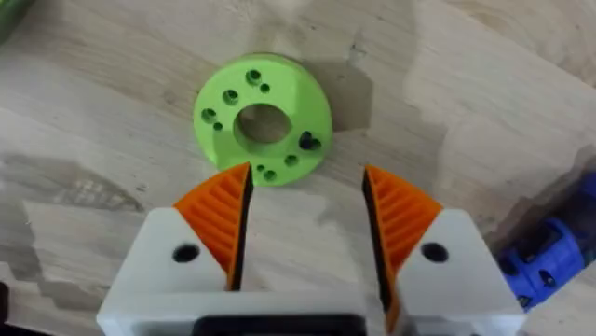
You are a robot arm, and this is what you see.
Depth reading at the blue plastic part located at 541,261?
about 25.4cm

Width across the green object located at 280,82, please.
about 8.6cm

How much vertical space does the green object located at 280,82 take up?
about 2.2cm

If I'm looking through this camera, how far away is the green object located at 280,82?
about 20.2cm

